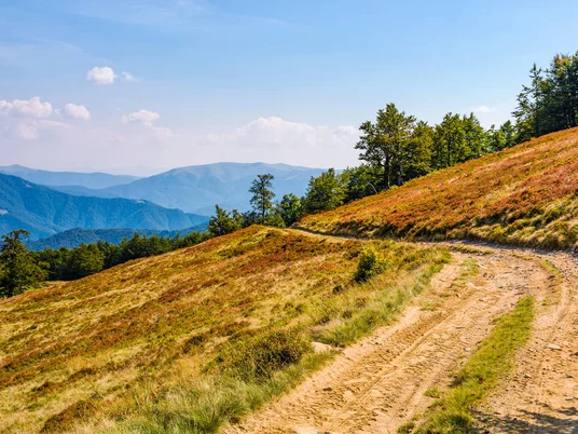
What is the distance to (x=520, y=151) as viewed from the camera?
157ft

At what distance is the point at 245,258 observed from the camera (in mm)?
38221

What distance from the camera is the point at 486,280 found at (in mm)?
14237

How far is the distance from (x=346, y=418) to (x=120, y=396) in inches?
421

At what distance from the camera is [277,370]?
333 inches

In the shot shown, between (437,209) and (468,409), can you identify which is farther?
(437,209)

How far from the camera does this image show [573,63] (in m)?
75.7

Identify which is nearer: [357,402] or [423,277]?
[357,402]

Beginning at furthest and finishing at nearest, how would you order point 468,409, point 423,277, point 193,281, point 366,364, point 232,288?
point 193,281 > point 232,288 > point 423,277 > point 366,364 > point 468,409

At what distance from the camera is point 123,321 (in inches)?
1062

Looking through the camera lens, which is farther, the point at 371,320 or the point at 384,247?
the point at 384,247

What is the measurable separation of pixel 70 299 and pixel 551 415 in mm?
46158

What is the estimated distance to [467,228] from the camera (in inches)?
957

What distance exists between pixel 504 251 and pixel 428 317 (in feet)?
35.0

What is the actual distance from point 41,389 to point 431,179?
51.6 meters

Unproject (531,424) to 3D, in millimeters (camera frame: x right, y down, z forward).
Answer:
(3761, 3228, 5399)

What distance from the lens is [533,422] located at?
5.45 m

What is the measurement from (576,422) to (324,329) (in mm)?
6532

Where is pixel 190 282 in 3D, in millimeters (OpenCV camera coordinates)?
(-9823, 6498, 34125)

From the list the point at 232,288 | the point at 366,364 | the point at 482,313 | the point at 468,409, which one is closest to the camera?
the point at 468,409

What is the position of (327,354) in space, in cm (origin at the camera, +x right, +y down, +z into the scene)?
(102, 366, 917)

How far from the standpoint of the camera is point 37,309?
38.9 metres

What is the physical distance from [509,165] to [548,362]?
1468 inches
